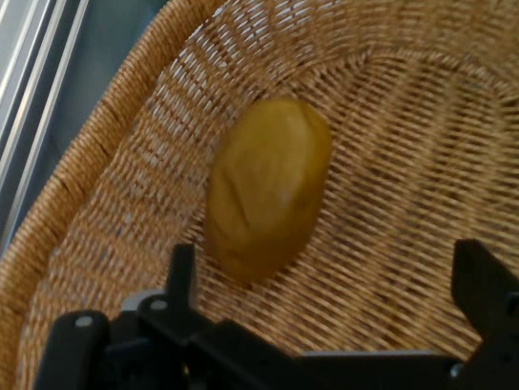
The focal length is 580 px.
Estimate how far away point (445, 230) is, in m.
0.281
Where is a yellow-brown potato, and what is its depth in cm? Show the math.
Position in the image: (269, 186)
Edges: (246, 282), (284, 97)
Size in pixels = sqrt((284 - 246)**2 + (282 - 97)**2) = 189 px
Physical size ~ 9.1 cm
Distance = focal length * physical size / size in pixels = 580 * 9.1 / 189 = 27.9 cm
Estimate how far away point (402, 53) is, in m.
0.324
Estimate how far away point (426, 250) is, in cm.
28.1
